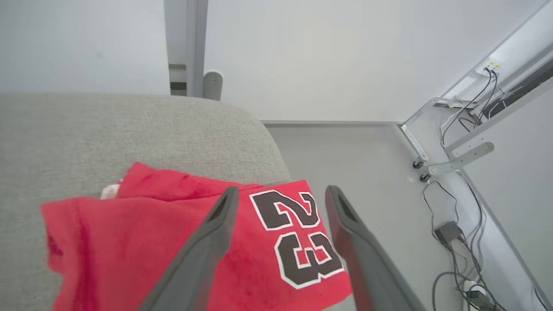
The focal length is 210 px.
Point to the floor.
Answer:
(371, 172)

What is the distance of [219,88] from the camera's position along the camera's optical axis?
0.549 metres

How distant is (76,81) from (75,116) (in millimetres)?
163

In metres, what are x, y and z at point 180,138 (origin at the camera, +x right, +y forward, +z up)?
(-0.124, 0.281, 0.020)

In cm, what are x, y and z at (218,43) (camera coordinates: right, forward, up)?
(-12.0, 45.6, 23.7)

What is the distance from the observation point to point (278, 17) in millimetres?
460

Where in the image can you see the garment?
(130, 233)

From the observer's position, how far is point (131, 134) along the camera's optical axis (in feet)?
0.849

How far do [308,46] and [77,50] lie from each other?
0.470 metres

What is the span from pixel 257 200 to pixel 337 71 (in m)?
0.568

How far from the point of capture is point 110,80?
0.374 m

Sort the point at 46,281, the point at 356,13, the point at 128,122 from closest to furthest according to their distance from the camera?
the point at 46,281 < the point at 128,122 < the point at 356,13

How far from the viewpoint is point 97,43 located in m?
0.323

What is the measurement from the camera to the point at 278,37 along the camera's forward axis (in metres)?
0.499

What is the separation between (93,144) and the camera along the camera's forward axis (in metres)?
0.234

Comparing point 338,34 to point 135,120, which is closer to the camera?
point 135,120

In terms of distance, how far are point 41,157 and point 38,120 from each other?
0.180 feet

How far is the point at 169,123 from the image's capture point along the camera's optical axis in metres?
0.290

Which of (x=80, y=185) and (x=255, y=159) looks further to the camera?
(x=255, y=159)
